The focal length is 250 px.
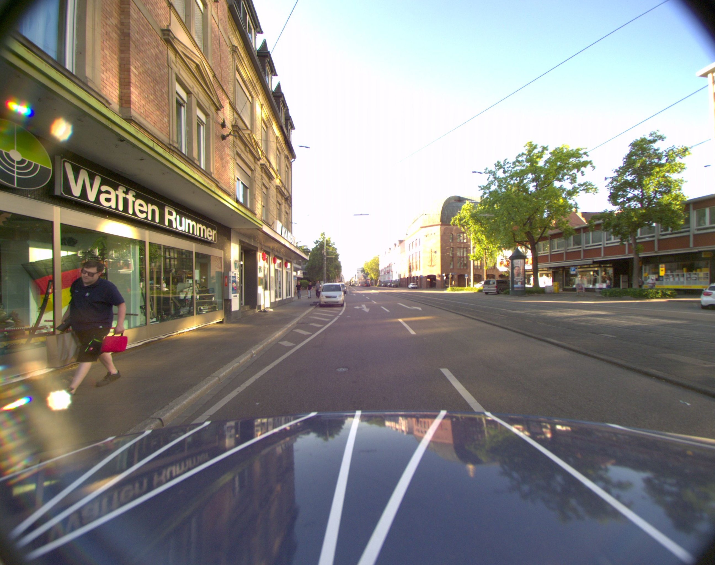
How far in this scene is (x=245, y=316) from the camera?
11.5 m

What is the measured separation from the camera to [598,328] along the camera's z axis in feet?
26.4

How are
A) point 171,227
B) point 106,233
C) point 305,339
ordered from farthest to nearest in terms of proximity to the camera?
point 305,339 > point 171,227 > point 106,233

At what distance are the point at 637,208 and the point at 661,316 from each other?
49.1ft

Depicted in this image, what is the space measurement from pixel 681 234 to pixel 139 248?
36451 millimetres

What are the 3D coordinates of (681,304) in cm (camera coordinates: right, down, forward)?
(2150, 129, 1672)

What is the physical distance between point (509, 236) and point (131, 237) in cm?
3389

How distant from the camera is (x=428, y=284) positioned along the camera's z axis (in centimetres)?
7101

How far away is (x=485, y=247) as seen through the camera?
4101 centimetres

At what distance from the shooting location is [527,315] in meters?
11.0

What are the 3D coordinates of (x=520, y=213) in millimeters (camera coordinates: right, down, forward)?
(17594, -7836, 27370)

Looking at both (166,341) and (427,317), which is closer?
(166,341)

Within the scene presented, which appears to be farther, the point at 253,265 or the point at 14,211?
the point at 253,265

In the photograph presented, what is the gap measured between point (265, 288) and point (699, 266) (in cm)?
4169

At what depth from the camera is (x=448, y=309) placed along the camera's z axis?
44.0ft

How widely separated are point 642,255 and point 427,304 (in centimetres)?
2429

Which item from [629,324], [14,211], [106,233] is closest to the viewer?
[14,211]

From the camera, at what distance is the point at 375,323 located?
10196mm

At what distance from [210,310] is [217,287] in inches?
34.7

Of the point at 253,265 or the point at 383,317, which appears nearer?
the point at 383,317

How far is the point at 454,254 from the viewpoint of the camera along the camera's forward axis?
2481 inches

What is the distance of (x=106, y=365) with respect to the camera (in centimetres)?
331

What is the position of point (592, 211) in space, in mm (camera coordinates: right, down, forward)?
(73510, -23155, 79183)
